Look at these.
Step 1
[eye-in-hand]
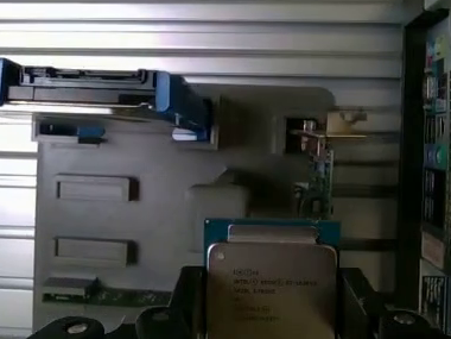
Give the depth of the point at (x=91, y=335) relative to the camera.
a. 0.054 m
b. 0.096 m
b

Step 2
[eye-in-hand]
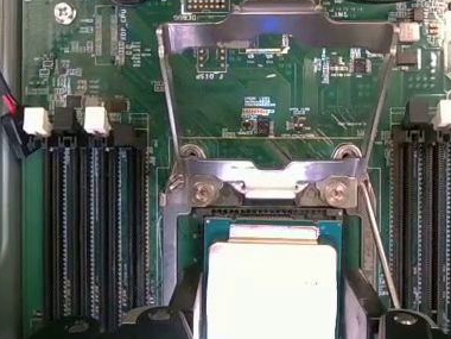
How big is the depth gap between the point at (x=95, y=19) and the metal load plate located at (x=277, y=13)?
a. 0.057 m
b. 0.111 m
a

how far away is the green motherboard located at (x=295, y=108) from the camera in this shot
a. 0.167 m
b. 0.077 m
a

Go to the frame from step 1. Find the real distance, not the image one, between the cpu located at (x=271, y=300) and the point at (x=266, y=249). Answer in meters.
0.015 m

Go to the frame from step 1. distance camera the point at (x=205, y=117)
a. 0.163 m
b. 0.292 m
b

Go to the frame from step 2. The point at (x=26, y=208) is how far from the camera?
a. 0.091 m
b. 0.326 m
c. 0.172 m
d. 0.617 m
c

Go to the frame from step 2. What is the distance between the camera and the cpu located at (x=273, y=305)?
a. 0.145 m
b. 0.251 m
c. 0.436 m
a

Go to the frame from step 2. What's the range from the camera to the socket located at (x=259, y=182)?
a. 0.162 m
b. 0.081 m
a

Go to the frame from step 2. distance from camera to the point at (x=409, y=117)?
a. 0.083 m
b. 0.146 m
b

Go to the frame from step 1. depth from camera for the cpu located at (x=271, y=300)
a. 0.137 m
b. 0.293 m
a

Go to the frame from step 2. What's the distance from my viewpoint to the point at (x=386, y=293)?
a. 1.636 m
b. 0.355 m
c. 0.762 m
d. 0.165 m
d

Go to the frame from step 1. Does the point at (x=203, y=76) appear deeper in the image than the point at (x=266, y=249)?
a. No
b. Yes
b

